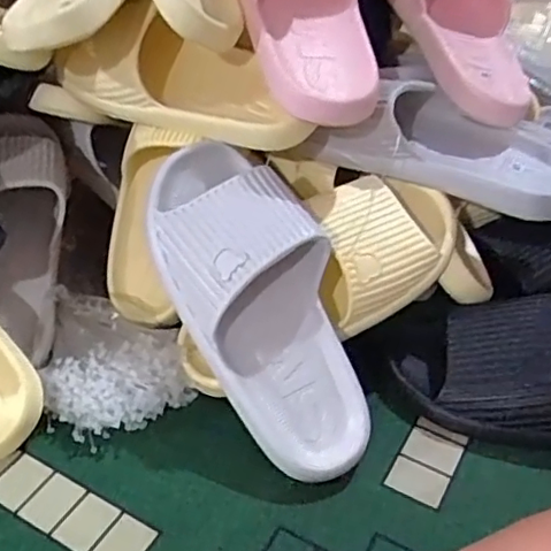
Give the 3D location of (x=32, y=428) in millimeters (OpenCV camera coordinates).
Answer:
(-174, 110, 473)

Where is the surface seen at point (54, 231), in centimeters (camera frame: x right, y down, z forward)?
(-18.6, -3.6, 56.3)

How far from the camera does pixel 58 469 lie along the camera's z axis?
1.543 ft

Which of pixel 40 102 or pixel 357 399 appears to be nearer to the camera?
pixel 357 399

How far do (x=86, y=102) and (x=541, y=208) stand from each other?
377 mm

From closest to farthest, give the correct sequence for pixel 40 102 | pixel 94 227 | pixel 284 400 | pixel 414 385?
1. pixel 284 400
2. pixel 414 385
3. pixel 40 102
4. pixel 94 227

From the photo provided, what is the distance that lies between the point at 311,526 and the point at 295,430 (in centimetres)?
6.4

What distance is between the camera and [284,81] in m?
0.477

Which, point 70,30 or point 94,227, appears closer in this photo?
point 70,30

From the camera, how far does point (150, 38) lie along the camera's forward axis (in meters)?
0.511

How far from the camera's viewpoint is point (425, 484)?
1.541ft

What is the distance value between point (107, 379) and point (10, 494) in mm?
102

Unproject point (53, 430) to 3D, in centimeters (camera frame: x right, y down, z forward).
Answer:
(-16.5, 11.6, 49.0)

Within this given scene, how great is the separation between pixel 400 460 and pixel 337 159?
250mm

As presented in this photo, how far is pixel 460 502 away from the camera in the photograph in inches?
18.11

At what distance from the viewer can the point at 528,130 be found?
605 mm

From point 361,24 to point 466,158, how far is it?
138mm

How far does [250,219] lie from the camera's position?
18.58 inches

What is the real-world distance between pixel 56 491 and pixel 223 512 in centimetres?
11.7

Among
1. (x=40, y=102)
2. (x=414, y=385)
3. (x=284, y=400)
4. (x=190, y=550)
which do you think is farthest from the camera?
(x=40, y=102)

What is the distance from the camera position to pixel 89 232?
0.664 m

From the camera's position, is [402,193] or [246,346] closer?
[246,346]

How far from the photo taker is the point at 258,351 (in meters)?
0.482
